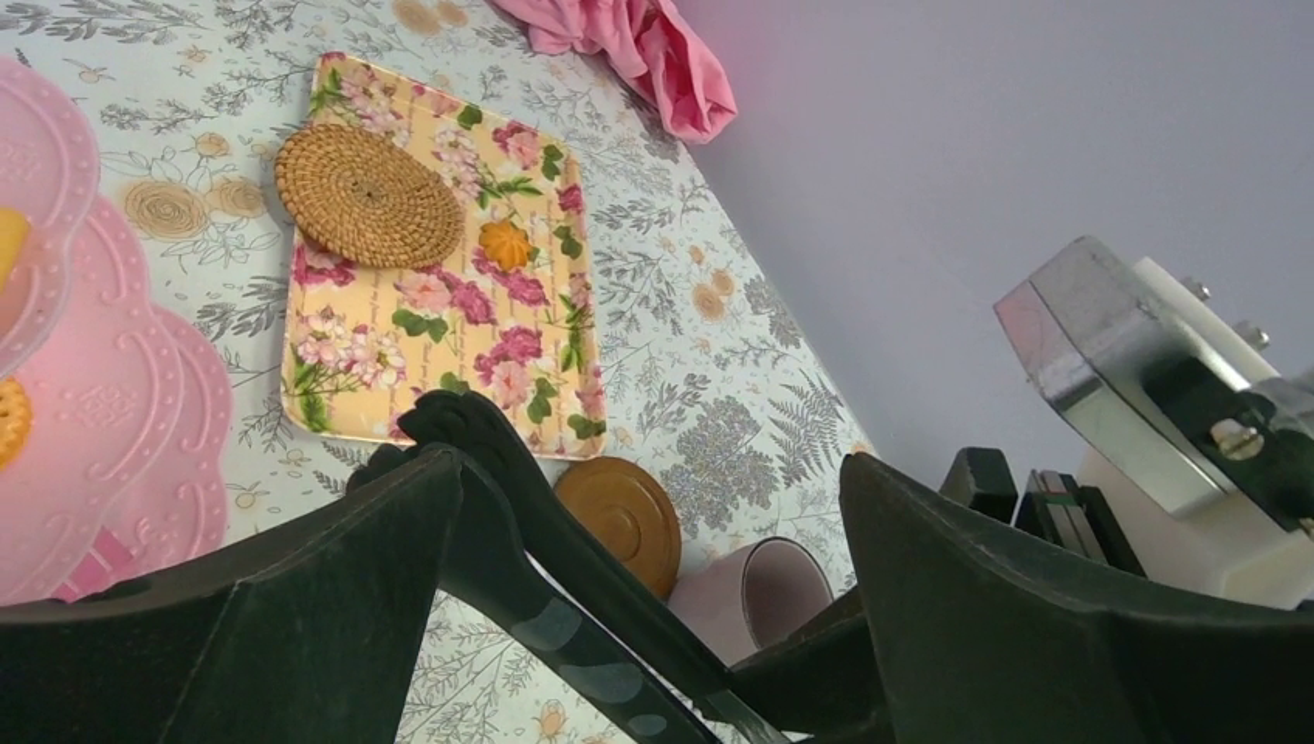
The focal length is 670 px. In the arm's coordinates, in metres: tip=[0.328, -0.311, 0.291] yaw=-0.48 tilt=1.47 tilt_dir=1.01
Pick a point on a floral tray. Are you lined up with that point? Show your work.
Floral tray: pixel (471, 324)
Going straight down, the gripper lands at: (561, 513)
Gap right in the picture ≈ 0.041 m, ignoring height (the point only appears left of the landing spot because of the viewpoint)
Gap up in the picture ≈ 0.218 m
Picture right, in the arm's axes = (cos(yaw), sin(yaw)) = (cos(-0.48), sin(-0.48)) = (0.887, -0.462)
Picture up, in the arm's axes = (-sin(yaw), cos(yaw)) = (0.462, 0.887)
Move = gap right · picture right + gap up · picture up = 0.041 · (0.887, -0.462) + 0.218 · (0.462, 0.887) = (0.137, 0.174) m
Goal = tip + move = (0.328, -0.311) + (0.137, 0.174) = (0.465, -0.137) m
Length of the move = √(0.137² + 0.174²) = 0.221 m
Lined up (within 0.02 m)? 0.221 ≥ 0.02, so no
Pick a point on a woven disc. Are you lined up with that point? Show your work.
Woven disc: pixel (371, 205)
Going straight down, the gripper lands at: (561, 513)
Gap right in the picture ≈ -0.045 m
Gap up in the picture ≈ 0.266 m
Picture right, in the arm's axes = (cos(yaw), sin(yaw)) = (cos(-0.48), sin(-0.48)) = (0.887, -0.462)
Picture up, in the arm's axes = (-sin(yaw), cos(yaw)) = (0.462, 0.887)
Move = gap right · picture right + gap up · picture up = -0.045 · (0.887, -0.462) + 0.266 · (0.462, 0.887) = (0.083, 0.257) m
Goal = tip + move = (0.328, -0.311) + (0.083, 0.257) = (0.411, -0.054) m
Length of the move = √(0.083² + 0.257²) = 0.270 m
Lined up (within 0.02 m)? 0.270 ≥ 0.02, so no
